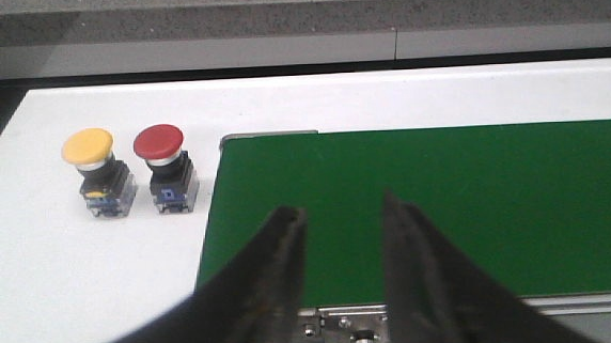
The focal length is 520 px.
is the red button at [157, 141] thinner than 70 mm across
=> yes
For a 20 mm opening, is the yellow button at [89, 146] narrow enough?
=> no
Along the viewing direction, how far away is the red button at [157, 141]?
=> Roughly 416 mm.
